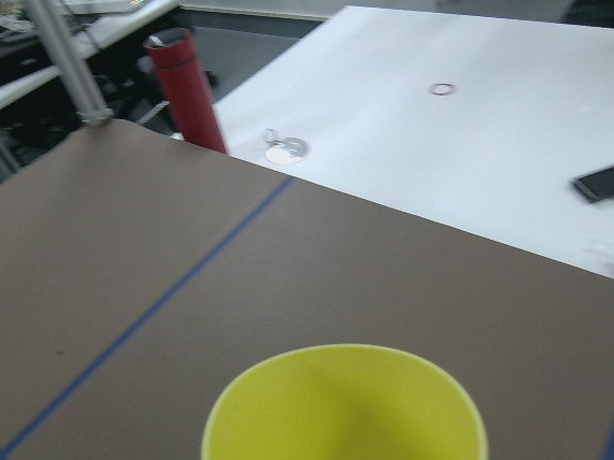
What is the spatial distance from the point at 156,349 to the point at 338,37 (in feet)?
2.372

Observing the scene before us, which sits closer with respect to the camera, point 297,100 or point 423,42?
point 297,100

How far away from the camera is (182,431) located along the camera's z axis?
416mm

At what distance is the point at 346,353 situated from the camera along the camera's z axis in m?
0.178

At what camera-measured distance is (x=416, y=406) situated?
17.3 cm

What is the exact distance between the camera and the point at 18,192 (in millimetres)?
760

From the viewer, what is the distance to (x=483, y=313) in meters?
0.433

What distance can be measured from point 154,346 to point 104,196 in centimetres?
29.9

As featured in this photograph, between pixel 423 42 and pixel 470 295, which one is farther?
pixel 423 42

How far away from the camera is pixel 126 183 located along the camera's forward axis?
0.714 m

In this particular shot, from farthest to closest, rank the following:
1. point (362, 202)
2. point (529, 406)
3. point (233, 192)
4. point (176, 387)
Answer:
point (233, 192), point (362, 202), point (176, 387), point (529, 406)

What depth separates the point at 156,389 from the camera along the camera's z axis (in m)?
0.451

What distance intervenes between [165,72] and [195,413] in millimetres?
437

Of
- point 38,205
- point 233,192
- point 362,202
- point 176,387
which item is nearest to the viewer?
point 176,387

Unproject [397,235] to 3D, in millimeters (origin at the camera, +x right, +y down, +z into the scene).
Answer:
(94, 6, 522)

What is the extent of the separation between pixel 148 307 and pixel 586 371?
1.339 feet

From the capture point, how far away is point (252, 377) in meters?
0.170

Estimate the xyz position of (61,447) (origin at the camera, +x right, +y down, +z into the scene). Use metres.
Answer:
(-0.212, 0.189, 0.430)

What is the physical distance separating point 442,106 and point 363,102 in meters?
0.124

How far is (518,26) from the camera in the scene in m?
0.891

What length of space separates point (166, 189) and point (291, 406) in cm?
54.9

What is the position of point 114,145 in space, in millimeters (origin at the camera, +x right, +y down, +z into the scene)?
(-309, -135, 802)

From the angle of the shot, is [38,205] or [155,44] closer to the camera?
[155,44]
